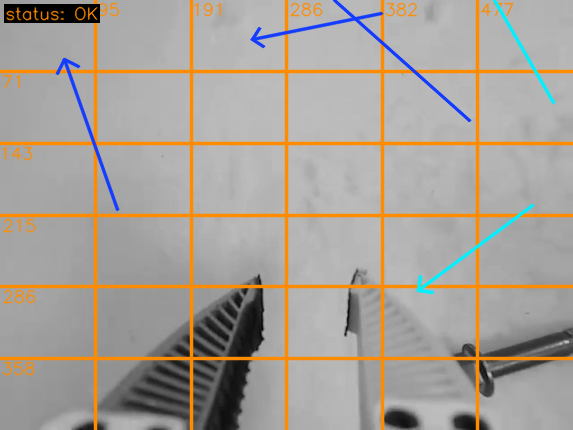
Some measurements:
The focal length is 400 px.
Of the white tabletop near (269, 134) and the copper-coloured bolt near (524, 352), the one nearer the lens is the copper-coloured bolt.
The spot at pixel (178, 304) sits 19.1cm from the camera.
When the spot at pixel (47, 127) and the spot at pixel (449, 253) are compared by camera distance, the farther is the spot at pixel (47, 127).
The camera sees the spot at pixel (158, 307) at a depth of 19.1cm.
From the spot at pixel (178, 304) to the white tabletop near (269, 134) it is 10.1cm.
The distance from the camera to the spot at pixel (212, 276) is 19.4cm.
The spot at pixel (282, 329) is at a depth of 18.0cm.
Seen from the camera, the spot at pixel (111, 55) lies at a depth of 26.4cm.
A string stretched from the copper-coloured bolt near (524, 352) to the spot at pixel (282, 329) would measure 9.6cm.
